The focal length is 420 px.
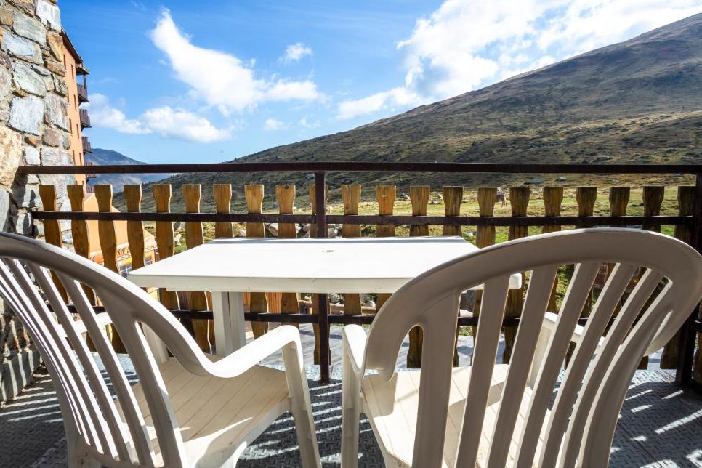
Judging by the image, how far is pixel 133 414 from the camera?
851 mm

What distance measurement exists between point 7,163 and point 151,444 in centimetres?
202

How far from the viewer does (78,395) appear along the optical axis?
0.92m

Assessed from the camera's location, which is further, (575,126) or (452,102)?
(452,102)

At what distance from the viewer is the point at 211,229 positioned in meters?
19.1

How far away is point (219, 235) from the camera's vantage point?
7.84ft

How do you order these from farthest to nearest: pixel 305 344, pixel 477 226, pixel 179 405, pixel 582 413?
pixel 305 344 → pixel 477 226 → pixel 179 405 → pixel 582 413

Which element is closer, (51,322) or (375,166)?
(51,322)

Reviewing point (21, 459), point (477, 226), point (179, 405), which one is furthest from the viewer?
point (477, 226)

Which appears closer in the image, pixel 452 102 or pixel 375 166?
pixel 375 166

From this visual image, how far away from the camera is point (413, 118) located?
6329cm

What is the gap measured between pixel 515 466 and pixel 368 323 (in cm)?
164

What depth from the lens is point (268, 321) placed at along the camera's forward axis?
2.42m

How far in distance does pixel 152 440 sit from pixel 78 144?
95.5 ft

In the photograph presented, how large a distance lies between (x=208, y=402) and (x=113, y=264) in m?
1.76

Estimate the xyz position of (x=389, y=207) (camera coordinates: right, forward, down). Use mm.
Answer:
(214, 2291, -147)

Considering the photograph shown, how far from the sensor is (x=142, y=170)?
2.24 meters

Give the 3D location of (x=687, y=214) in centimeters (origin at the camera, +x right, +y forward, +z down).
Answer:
(180, 225, -10)

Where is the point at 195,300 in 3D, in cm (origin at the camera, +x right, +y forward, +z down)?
(-92, 245, 39)

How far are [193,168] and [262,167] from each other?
0.39 m

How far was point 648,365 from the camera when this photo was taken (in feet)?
8.18

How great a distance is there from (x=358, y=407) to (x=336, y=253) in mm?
618

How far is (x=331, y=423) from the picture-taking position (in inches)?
76.9
